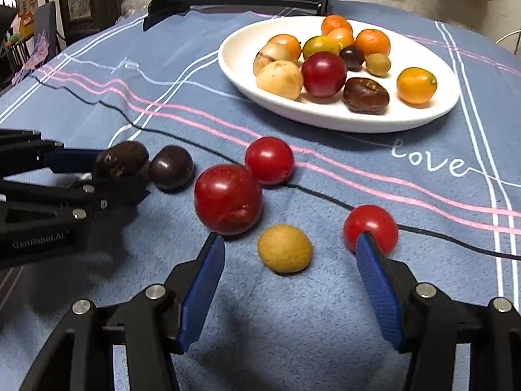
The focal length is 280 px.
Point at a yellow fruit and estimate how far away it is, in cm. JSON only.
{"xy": [284, 249], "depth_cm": 12.8}
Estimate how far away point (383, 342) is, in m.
0.109
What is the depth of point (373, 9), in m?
0.493
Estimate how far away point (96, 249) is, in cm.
13.7
